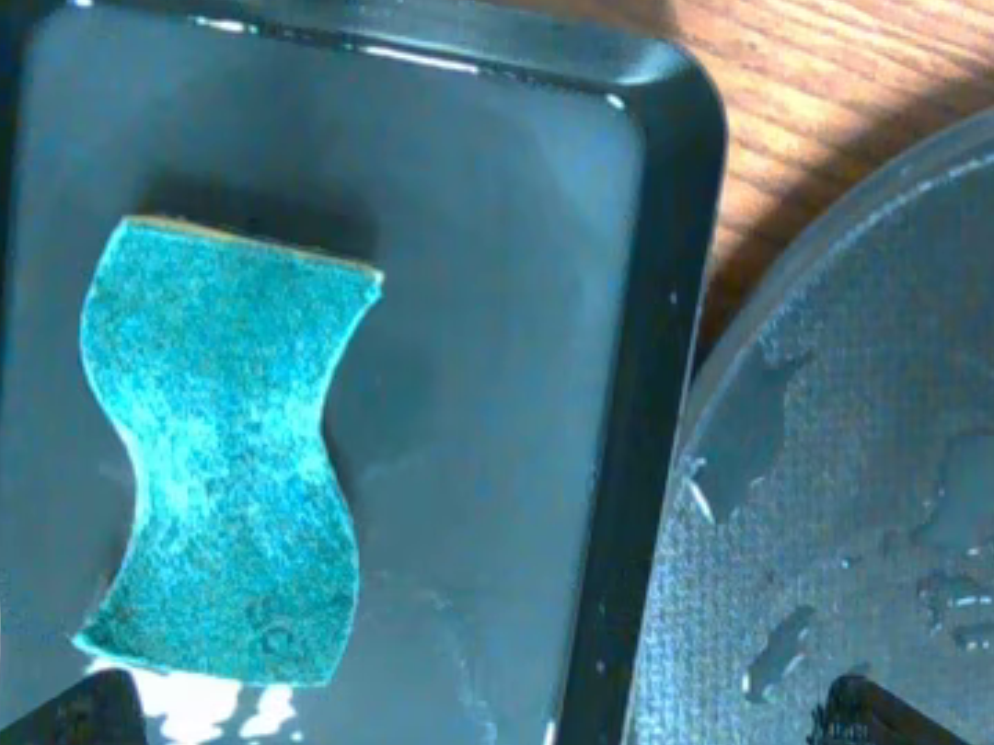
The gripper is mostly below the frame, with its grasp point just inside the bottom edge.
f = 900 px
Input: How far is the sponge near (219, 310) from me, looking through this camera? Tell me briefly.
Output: The sponge near (219, 310) sits 22 centimeters from the camera.
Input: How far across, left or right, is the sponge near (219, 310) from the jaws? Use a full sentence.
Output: The arm's lateral step to align the jaws with the sponge near (219, 310) is 6 centimeters left.
